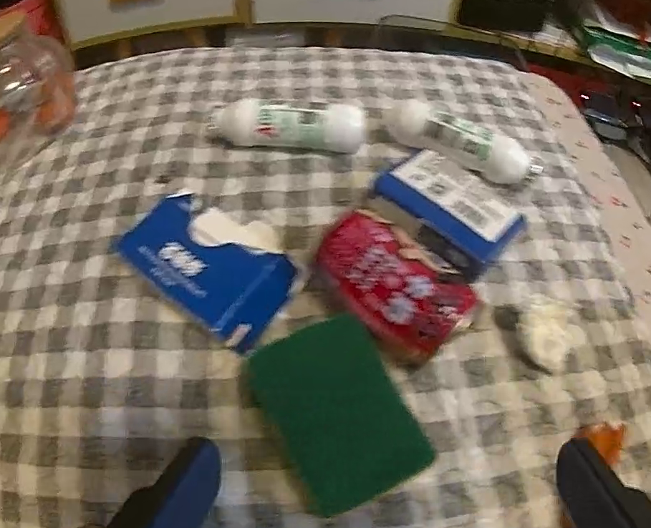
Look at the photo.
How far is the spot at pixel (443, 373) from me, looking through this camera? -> 8.9 inches
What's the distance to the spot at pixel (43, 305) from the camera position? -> 9.7 inches
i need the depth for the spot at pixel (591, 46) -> 27.9 inches
